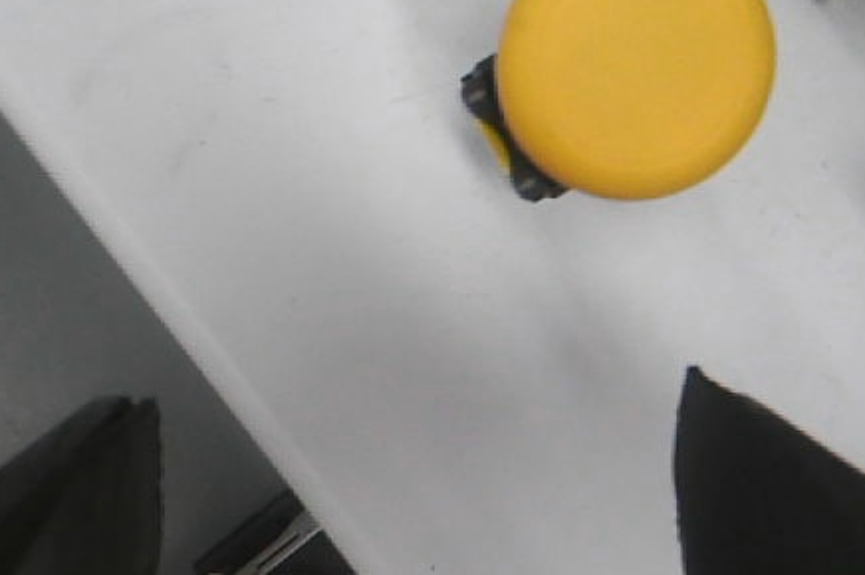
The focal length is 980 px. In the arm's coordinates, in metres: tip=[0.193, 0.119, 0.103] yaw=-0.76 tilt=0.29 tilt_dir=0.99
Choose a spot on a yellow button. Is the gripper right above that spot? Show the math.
Yellow button: pixel (637, 50)
Going straight down, the gripper lands at: (431, 356)
Error right in the image ≈ 0.028 m
Error up in the image ≈ 0.058 m
Image right, in the arm's axes = (cos(yaw), sin(yaw)) = (cos(-0.76), sin(-0.76)) = (0.725, -0.689)
Image up, in the arm's axes = (-sin(yaw), cos(yaw)) = (0.689, 0.725)
Move = error right × image right + error up × image up = 0.028 × (0.725, -0.689) + 0.058 × (0.689, 0.725) = (0.060, 0.023) m
Target = tip + move = (0.193, 0.119) + (0.060, 0.023) = (0.253, 0.142) m
Distance to move = √(0.060² + 0.023²) = 0.064 m
Lined up (within 0.02 m)? 0.064 ≥ 0.02, so no
